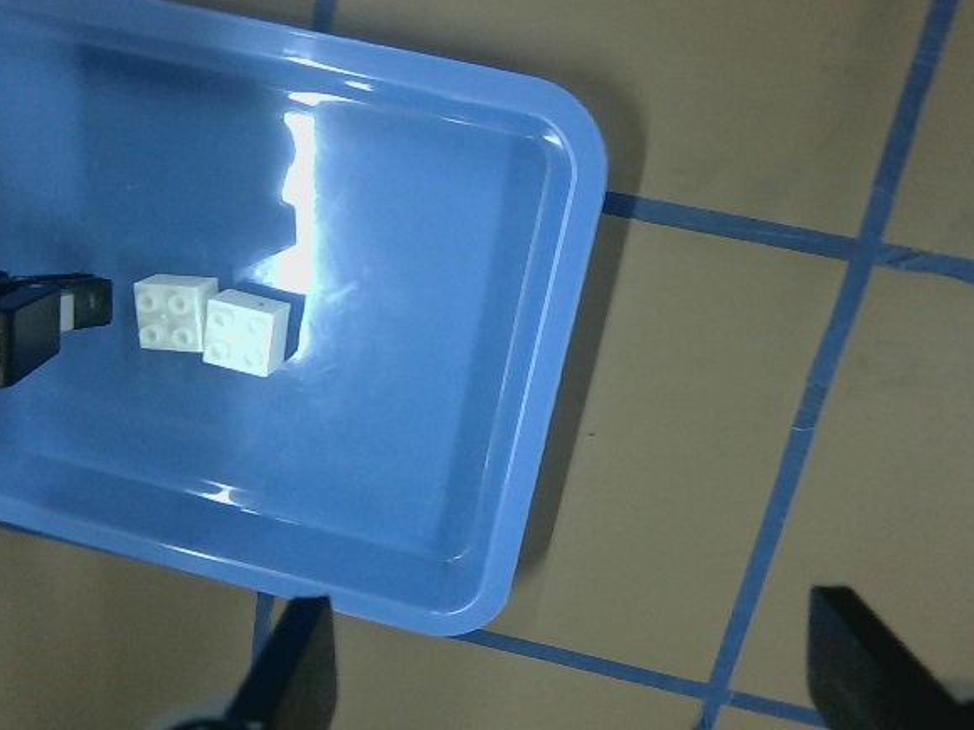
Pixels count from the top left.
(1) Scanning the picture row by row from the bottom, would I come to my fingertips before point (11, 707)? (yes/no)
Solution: no
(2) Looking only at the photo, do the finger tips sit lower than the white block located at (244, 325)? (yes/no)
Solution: yes
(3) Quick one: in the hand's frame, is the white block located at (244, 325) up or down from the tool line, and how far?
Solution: 1.4 inches up
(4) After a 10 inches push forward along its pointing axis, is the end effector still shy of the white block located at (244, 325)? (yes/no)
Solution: no
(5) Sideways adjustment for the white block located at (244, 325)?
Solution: 5.2 inches to the left
